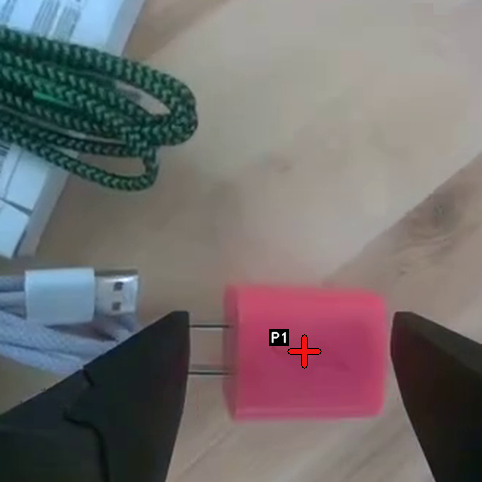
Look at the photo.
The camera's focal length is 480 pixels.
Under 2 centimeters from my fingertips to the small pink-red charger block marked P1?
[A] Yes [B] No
[A] Yes
